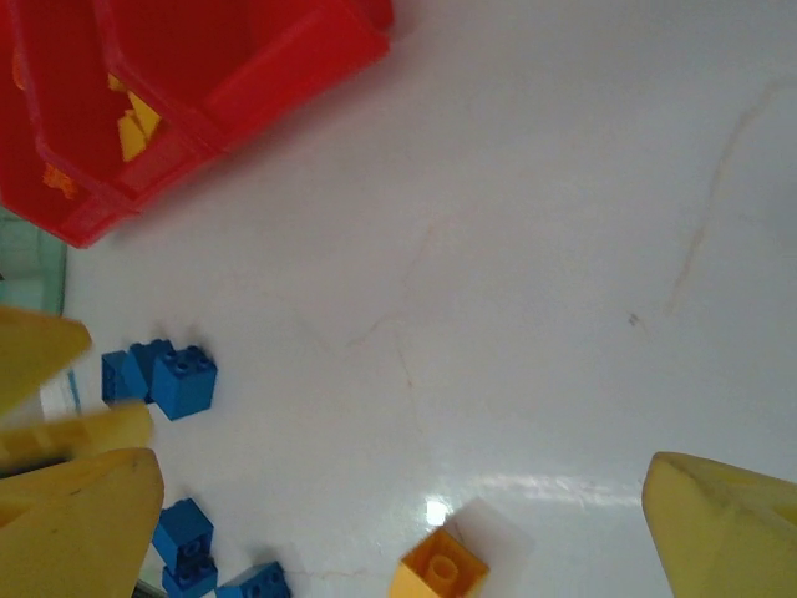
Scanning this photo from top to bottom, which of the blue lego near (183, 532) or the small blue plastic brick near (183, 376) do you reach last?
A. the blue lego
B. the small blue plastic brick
A. the blue lego
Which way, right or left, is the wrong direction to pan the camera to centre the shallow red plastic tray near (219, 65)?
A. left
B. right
B. right
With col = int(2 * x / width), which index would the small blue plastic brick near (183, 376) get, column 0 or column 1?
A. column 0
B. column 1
A. column 0
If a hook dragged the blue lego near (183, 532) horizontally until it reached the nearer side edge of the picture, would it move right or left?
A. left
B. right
A. left
